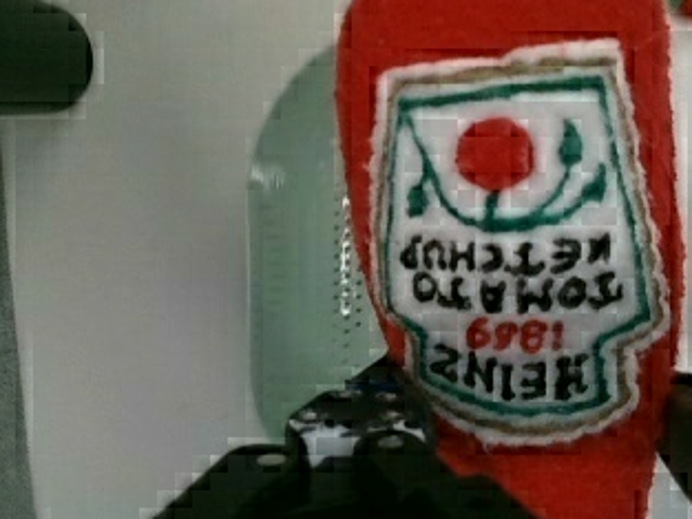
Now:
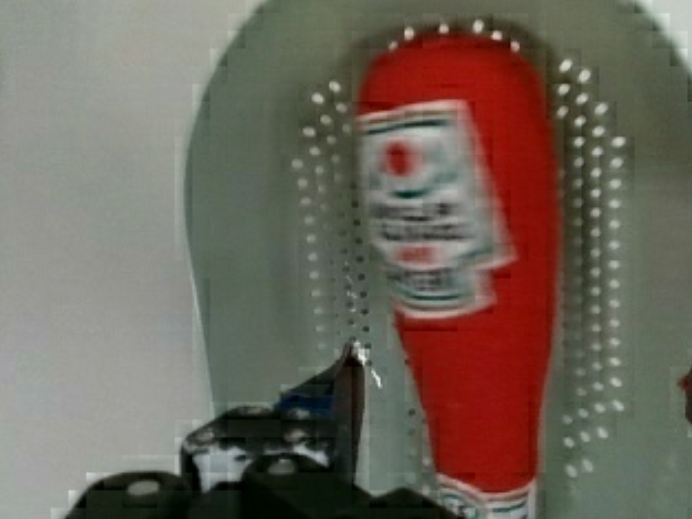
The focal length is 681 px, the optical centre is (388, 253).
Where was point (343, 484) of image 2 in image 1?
on the gripper
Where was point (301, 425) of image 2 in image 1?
on the gripper
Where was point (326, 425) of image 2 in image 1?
on the gripper
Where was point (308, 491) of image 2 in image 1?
on the gripper
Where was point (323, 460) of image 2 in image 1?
on the gripper
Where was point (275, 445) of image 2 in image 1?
on the gripper
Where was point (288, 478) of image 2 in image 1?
on the gripper
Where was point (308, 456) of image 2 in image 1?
on the gripper
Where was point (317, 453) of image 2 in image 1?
on the gripper
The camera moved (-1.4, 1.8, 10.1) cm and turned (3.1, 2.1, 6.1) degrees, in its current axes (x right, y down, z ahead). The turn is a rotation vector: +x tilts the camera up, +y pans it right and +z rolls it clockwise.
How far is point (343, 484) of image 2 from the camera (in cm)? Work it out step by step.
Same point in image 1: it moves with the camera, so can't triangulate
Estimated depth ~ 9.9 cm
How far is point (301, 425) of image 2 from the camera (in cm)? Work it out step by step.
Same point in image 1: it moves with the camera, so can't triangulate
Estimated depth ~ 12.0 cm
